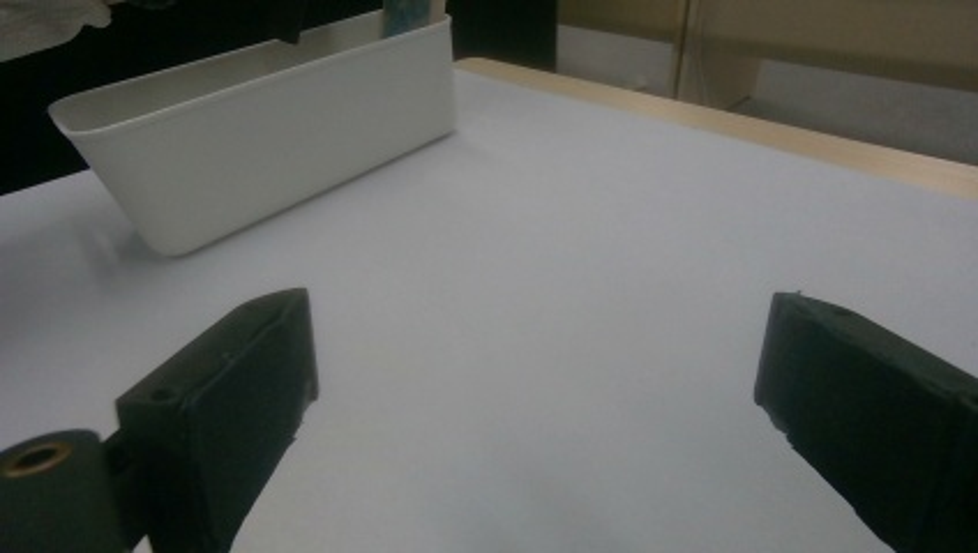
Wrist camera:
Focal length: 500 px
**Question:** Determine the length of the white bin near (215, 139). In metres, please. Roughly is fine.
**Answer:** 0.26 m.

